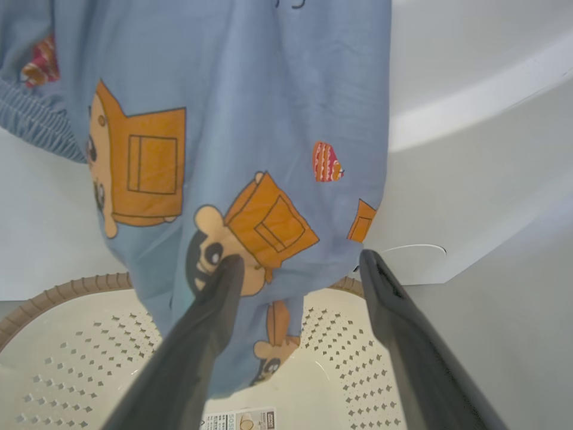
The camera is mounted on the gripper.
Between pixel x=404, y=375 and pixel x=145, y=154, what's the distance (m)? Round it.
~0.10m
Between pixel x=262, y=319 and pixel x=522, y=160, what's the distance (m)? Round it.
~0.21m
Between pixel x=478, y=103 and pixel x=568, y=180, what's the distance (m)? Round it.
~0.15m
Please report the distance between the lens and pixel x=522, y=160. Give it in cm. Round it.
~20cm
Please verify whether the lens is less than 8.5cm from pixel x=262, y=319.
no
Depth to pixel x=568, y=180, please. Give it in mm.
~228mm
